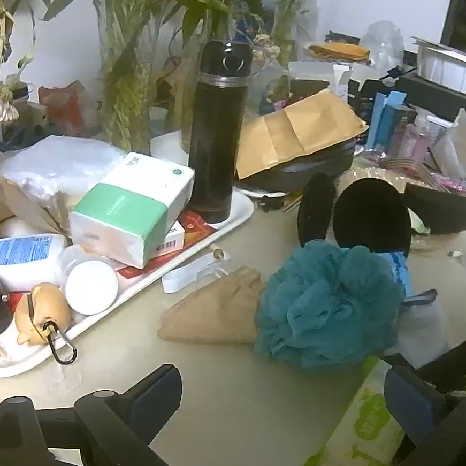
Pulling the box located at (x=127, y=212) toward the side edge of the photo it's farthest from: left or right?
right
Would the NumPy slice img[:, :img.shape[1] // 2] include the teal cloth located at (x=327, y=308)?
no
